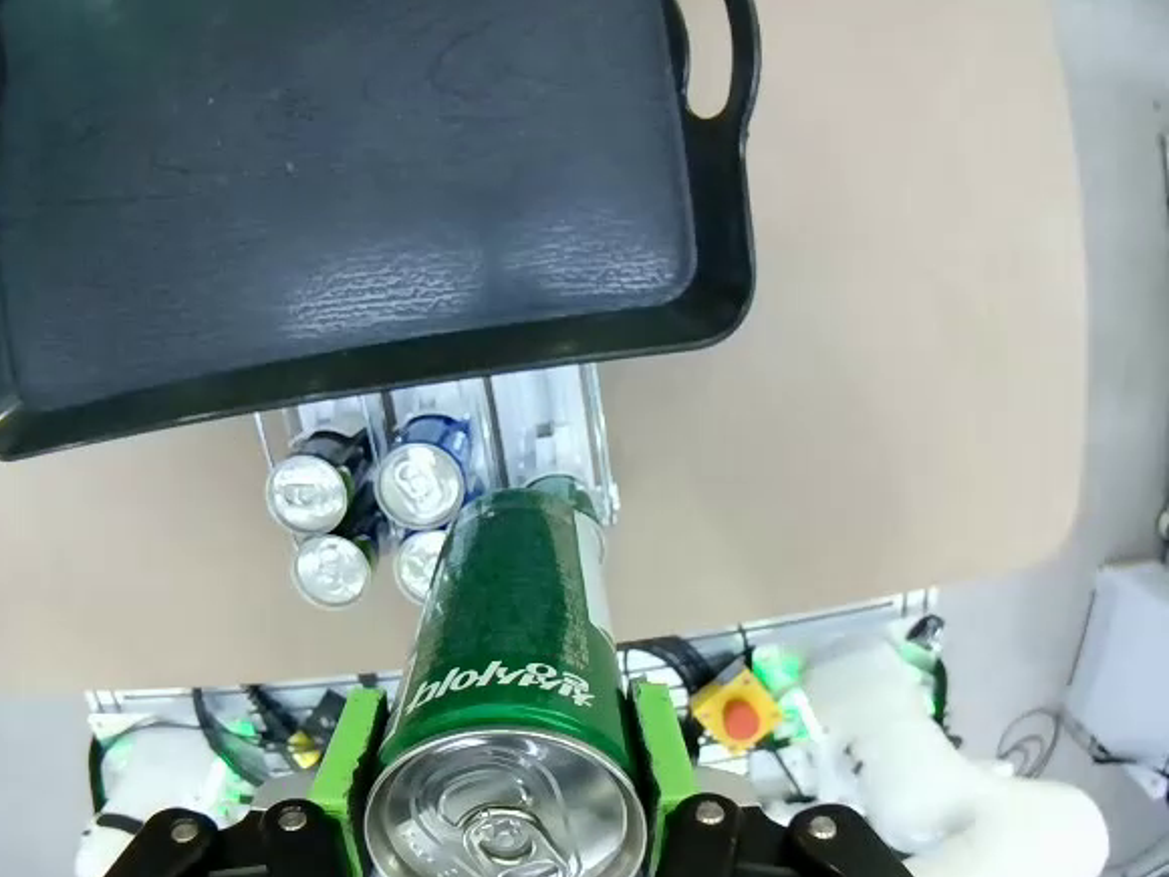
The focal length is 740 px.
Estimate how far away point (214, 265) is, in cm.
31.5
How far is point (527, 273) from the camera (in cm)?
32.5
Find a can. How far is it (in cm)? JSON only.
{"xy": [424, 470], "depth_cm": 41.7}
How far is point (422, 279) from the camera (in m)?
0.324
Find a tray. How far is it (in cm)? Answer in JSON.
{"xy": [248, 202], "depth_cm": 30.6}
